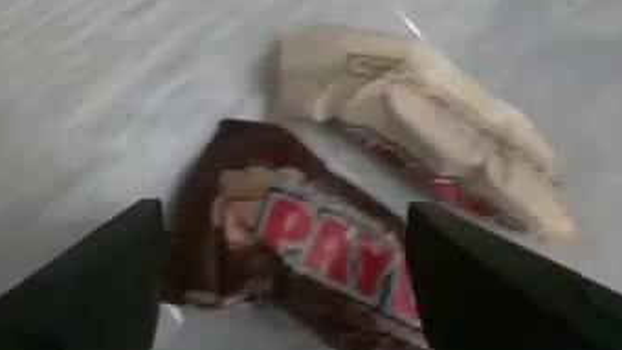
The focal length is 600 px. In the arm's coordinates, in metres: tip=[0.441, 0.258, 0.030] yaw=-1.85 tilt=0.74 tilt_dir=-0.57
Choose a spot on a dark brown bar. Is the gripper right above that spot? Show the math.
Dark brown bar: pixel (331, 272)
Going straight down, the gripper lands at: (284, 228)
Offset right in the picture ≈ 0.009 m
Offset up in the picture ≈ -0.008 m
Picture right, in the arm's axes = (cos(yaw), sin(yaw)) = (cos(-1.85), sin(-1.85)) = (-0.276, -0.961)
Picture up, in the arm's axes = (-sin(yaw), cos(yaw)) = (0.961, -0.276)
Move = offset right × picture right + offset up × picture up = 0.009 × (-0.276, -0.961) + (-0.008) × (0.961, -0.276) = (-0.010, -0.006) m
Target = tip + move = (0.441, 0.258) + (-0.010, -0.006) = (0.431, 0.252) m
Length of the move = √((-0.010)² + (-0.006)²) = 0.012 m
Lined up (within 0.02 m)? 0.012 < 0.02, so yes
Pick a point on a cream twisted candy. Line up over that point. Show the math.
Cream twisted candy: pixel (422, 121)
Going straight down, the gripper lands at: (284, 228)
Offset right in the picture ≈ 0.033 m
Offset up in the picture ≈ 0.024 m
Picture right, in the arm's axes = (cos(yaw), sin(yaw)) = (cos(-1.85), sin(-1.85)) = (-0.276, -0.961)
Picture up, in the arm's axes = (-sin(yaw), cos(yaw)) = (0.961, -0.276)
Move = offset right × picture right + offset up × picture up = 0.033 × (-0.276, -0.961) + 0.024 × (0.961, -0.276) = (0.014, -0.038) m
Target = tip + move = (0.441, 0.258) + (0.014, -0.038) = (0.455, 0.220) m
Length of the move = √(0.014² + (-0.038)²) = 0.040 m
Lined up before moving (within 0.02 m)? 0.040 ≥ 0.02, so no
